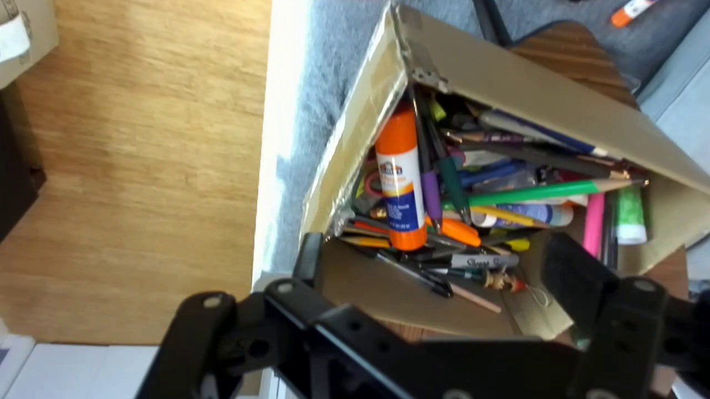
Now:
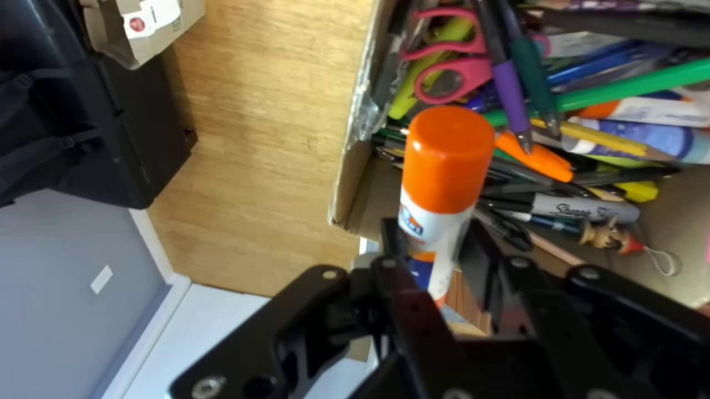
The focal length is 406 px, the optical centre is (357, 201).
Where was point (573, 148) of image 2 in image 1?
[482, 223]
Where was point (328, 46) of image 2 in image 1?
[207, 85]
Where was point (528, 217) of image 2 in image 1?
[446, 270]
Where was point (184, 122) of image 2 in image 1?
[28, 159]
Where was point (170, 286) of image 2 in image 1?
[6, 350]
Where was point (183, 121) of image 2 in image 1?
[27, 158]
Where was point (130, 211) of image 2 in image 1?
out of view
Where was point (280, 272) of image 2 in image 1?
[155, 318]
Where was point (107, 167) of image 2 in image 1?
out of view
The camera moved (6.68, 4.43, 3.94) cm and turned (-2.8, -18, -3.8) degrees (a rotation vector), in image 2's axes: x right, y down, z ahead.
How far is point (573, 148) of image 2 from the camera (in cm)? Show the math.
In image 1: (482, 223)
Lens distortion: small
Without the rotation = (482, 223) rotated by (2.8, 18, 3.8) degrees = (640, 219)
Parallax in y = 219 - 148 = 71 px
Pixels from centre = 219 - 201 = 18 px
Depth = (focal length × move down - pixels from centre × move ahead) / parallax = (406 × 4.43 - 18 × 3.94) / 71 = (1798.58 - 70.92) / 71 = 1727.66 / 71 = 24.3 cm
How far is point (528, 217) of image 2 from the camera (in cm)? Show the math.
In image 1: (446, 270)
Lens distortion: small
Without the rotation = (446, 270) rotated by (2.8, 18, 3.8) degrees = (588, 268)
Parallax in x = 588 - 528 = 60 px
Pixels from centre = 588 - 357 = 231 px
Depth = (focal length × move right - pixels from centre × move ahead) / parallax = (406 × 6.68 - 231 × 3.94) / 60 = (2712.08 - 910.14) / 60 = 1801.94 / 60 = 30.0 cm
